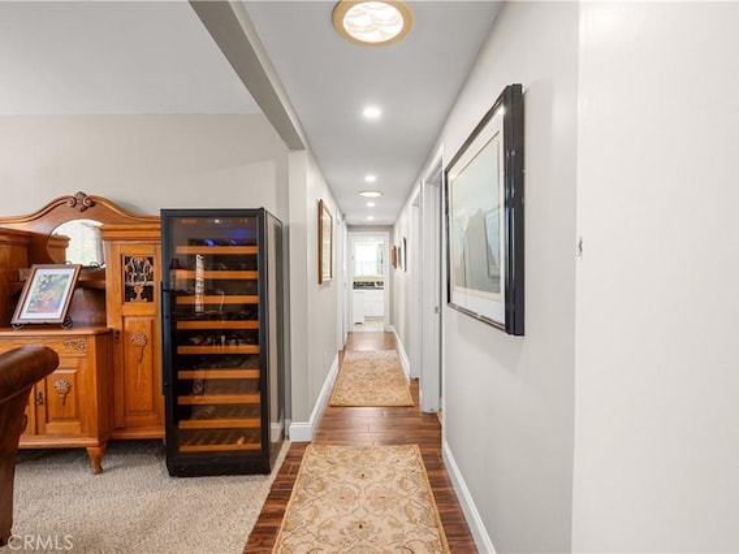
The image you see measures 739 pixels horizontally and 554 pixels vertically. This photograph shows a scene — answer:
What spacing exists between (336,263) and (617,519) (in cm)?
462

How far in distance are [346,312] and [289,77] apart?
5453 millimetres

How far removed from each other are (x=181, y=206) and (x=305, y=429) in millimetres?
1981

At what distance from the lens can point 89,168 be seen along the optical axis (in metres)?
2.86

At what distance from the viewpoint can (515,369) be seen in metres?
1.34

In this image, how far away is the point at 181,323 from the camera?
2.49 metres

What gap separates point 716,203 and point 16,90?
362 centimetres

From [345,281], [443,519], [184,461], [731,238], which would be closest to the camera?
[731,238]

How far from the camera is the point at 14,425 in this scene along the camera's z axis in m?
1.58

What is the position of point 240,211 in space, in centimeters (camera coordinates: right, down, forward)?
(-84, -43, 243)

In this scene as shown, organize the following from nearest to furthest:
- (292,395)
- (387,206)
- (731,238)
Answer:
(731,238) < (292,395) < (387,206)

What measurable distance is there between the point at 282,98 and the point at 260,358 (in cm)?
163

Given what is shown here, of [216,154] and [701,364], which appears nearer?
[701,364]

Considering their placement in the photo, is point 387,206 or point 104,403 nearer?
point 104,403

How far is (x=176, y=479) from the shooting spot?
8.01 feet

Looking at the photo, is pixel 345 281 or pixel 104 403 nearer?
pixel 104 403

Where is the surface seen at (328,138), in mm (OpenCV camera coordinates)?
(-319, -1083, 2917)

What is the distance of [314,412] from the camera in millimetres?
3157

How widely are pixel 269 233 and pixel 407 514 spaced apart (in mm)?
1965

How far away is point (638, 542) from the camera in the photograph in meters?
0.65

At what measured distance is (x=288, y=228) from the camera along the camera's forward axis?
2.93 metres

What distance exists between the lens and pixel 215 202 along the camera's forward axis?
2.85 metres

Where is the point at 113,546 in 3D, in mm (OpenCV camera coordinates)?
(-1263, 1335, 1860)
